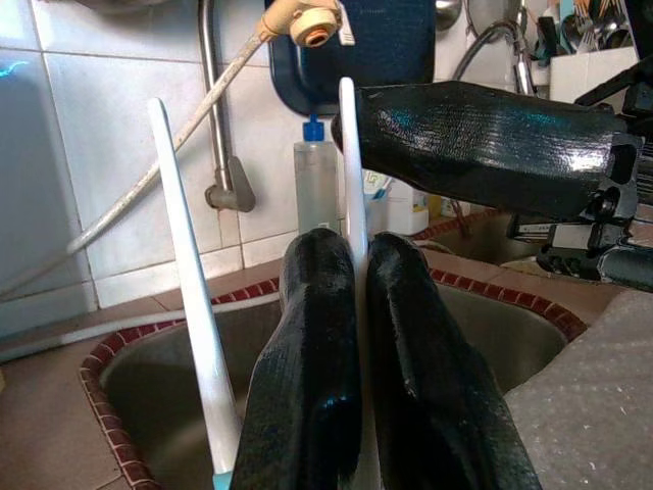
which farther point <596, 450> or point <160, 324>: point <160, 324>
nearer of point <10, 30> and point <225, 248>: point <10, 30>
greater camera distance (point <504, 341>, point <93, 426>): point <504, 341>
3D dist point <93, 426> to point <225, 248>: 306 millimeters
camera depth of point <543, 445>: 230 millimeters
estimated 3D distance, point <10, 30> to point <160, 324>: 314 millimeters
